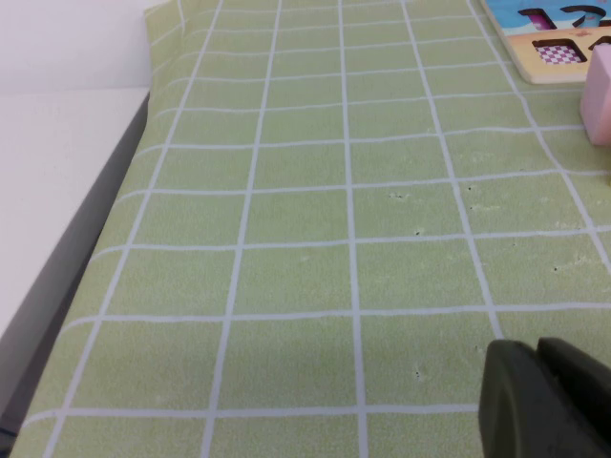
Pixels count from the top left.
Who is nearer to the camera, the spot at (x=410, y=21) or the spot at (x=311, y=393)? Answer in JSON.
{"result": "spot at (x=311, y=393)"}
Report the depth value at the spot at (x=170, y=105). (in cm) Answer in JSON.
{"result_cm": 36.6}
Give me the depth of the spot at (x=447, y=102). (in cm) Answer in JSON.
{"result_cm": 33.9}
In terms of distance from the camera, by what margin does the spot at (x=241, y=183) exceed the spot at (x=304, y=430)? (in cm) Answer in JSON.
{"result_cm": 10.6}
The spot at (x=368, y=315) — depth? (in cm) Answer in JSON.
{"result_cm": 22.6}
